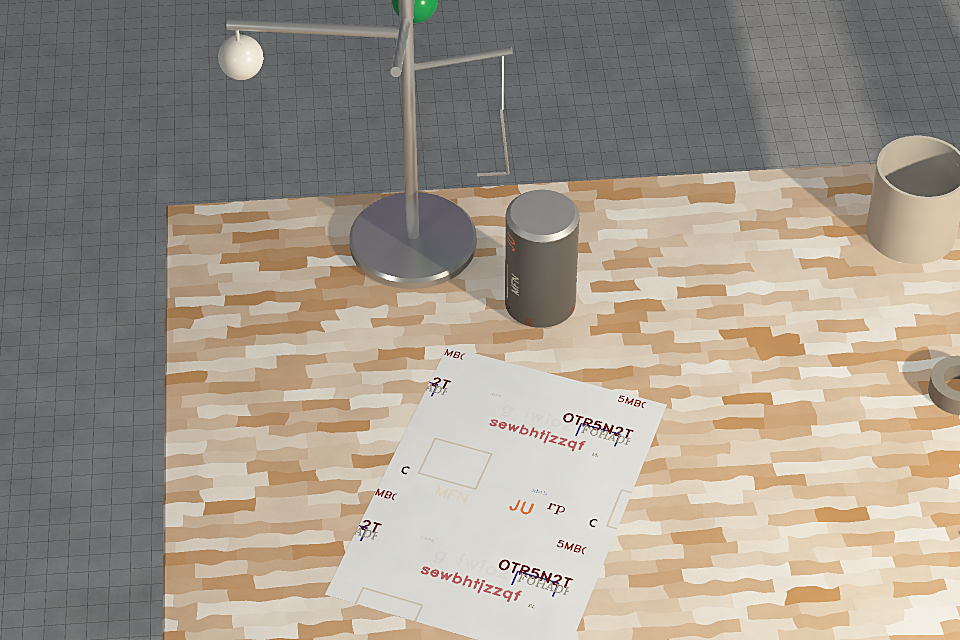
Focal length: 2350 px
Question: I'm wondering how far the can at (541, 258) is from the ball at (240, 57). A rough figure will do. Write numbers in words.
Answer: Thirty-two centimetres.

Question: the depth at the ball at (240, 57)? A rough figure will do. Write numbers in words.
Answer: Two hundred six centimetres.

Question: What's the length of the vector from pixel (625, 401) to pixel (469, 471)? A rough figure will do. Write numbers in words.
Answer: Sixteen centimetres.

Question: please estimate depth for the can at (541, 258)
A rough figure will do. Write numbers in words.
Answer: Two hundred ten centimetres.

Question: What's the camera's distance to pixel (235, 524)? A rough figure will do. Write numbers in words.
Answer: Two hundred two centimetres.

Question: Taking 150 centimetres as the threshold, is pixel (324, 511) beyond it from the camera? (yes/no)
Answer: Yes.

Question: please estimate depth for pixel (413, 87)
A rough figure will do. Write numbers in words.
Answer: Two hundred ten centimetres.

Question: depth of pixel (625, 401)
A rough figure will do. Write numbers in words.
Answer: Two hundred eleven centimetres.

